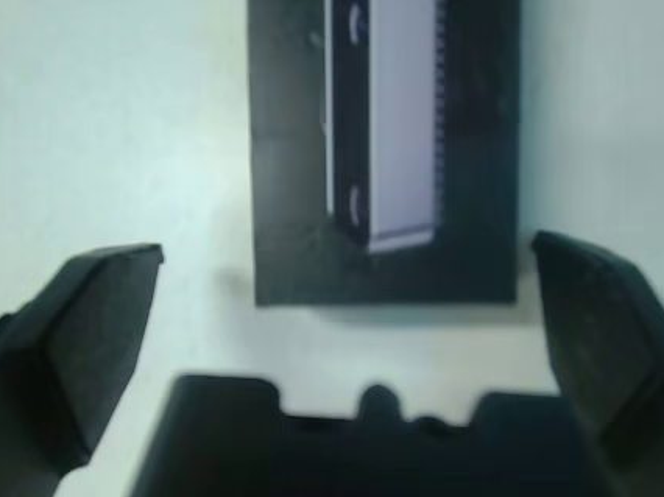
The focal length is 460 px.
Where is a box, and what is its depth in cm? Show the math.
Position in the image: (385, 24)
Edges: (251, 114), (518, 114)
Size in the image = 518 - 251 = 267 px
Physical size ≈ 5.4 cm
Distance = focal length · physical size / size in the image = 460 · 5.4 / 267 = 9.3 cm
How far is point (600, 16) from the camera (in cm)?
9.8
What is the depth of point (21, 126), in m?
0.126
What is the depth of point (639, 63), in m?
0.097
